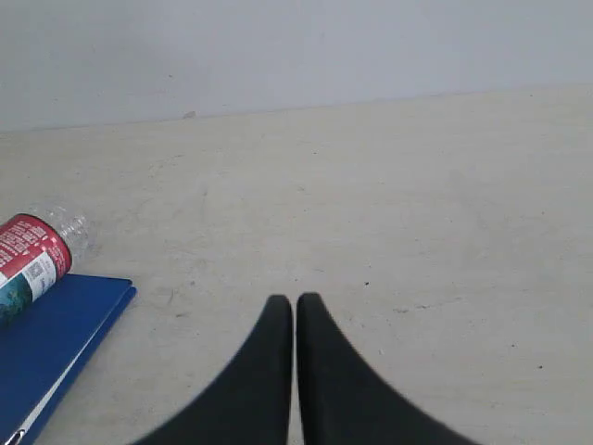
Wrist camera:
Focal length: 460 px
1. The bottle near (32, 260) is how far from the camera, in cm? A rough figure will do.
36 cm
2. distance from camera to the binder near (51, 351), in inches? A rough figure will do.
13 in
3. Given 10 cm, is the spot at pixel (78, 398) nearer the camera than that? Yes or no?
No
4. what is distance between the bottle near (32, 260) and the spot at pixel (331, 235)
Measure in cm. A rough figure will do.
25 cm
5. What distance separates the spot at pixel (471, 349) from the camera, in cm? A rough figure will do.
31 cm
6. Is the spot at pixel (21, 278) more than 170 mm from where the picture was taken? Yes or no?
Yes
